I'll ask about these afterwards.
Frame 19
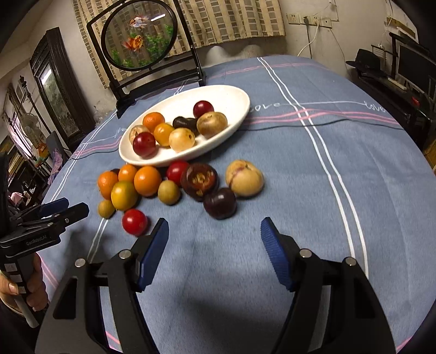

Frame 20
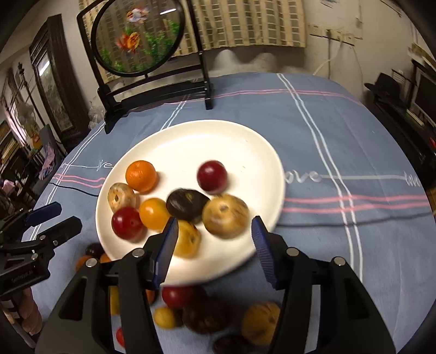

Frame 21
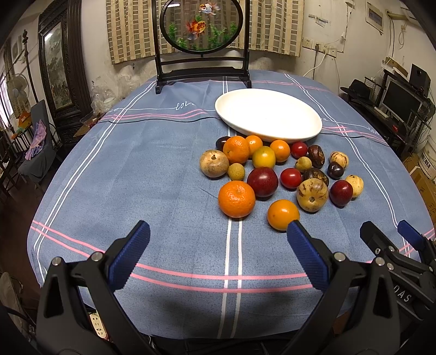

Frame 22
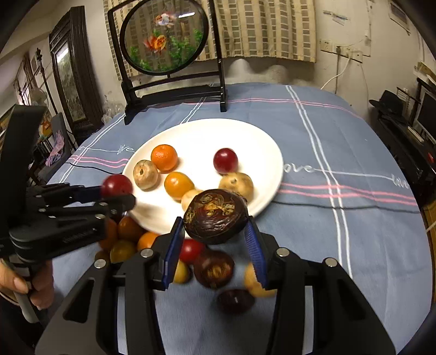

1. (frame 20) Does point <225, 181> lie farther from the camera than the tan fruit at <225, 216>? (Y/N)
Y.
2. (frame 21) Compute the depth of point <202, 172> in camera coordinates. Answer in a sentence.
The distance between the lens and point <202, 172> is 25.9cm.
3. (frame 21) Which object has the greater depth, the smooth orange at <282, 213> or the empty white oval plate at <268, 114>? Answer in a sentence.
In terms of distance to the camera, between the smooth orange at <282, 213> and the empty white oval plate at <268, 114> the larger belongs to the empty white oval plate.
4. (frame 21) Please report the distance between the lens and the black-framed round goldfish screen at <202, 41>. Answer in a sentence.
From the lens, the black-framed round goldfish screen at <202, 41> is about 47.5cm away.
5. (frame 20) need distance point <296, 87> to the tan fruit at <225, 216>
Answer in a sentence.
Taking depth into account, point <296, 87> and the tan fruit at <225, 216> are 41.2cm apart.
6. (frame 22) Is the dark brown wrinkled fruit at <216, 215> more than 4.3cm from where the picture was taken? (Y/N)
Y.
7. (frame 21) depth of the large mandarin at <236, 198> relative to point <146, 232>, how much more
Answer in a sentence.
Depth-wise, the large mandarin at <236, 198> exceeds point <146, 232> by 8.6cm.
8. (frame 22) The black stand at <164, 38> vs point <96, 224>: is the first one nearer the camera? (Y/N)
N.
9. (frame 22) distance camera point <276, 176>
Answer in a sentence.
The camera's distance to point <276, 176> comes out to 21.0cm.
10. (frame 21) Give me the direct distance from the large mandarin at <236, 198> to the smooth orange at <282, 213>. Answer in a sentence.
distance from the large mandarin at <236, 198> to the smooth orange at <282, 213> is roughly 5.7cm
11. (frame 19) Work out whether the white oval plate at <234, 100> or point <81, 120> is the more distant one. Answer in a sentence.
Of the pair the white oval plate at <234, 100> and point <81, 120>, the one farther out is point <81, 120>.
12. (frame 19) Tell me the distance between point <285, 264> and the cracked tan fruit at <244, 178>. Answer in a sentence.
From point <285, 264> to the cracked tan fruit at <244, 178> it is 9.6cm.
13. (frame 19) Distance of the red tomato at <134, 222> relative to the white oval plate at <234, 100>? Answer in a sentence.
The estimated distance from the red tomato at <134, 222> to the white oval plate at <234, 100> is 26.8cm.
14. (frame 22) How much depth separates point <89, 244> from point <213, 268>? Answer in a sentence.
From the viewpoint, point <213, 268> is farther than point <89, 244> by approximately 5.8cm.
